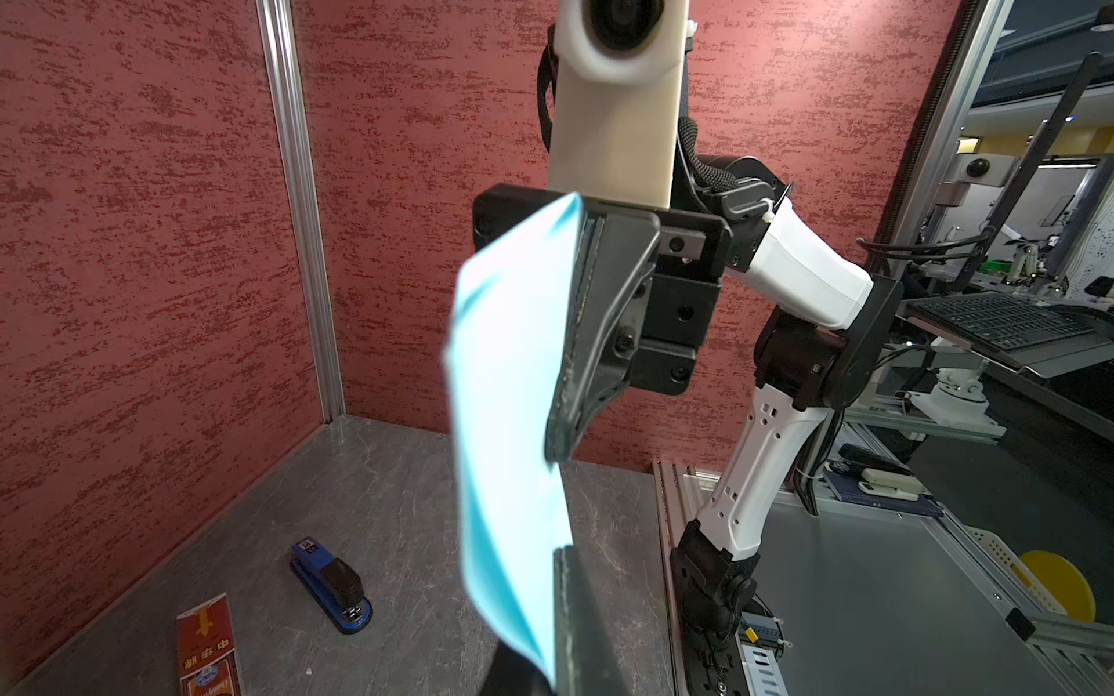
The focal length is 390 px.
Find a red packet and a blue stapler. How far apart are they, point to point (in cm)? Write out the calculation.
Red packet: at (206, 670), depth ≈ 43.4 cm
Blue stapler: at (331, 581), depth ≈ 50.0 cm
Gap across the image ≈ 11.6 cm
Depth gap = 50.0 − 43.4 = 6.6 cm
Total distance = √(gap across the image² + depth gap²) = √(11.6² + 6.6²) = 13.3 cm
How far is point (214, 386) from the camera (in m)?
0.63
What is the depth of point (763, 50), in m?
0.58
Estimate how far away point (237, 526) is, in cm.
61.6
